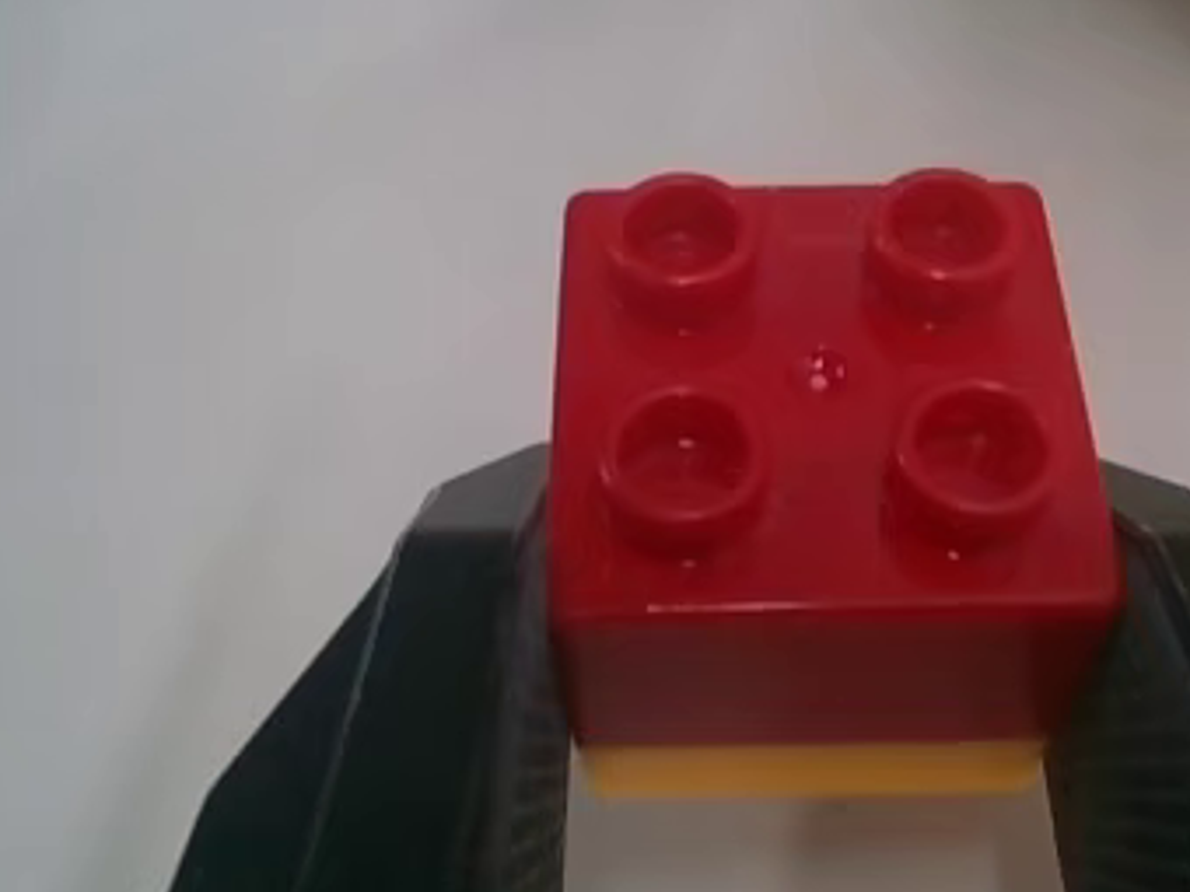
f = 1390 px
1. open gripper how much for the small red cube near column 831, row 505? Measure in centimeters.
3.1
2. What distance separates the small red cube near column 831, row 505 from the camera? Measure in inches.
3.1
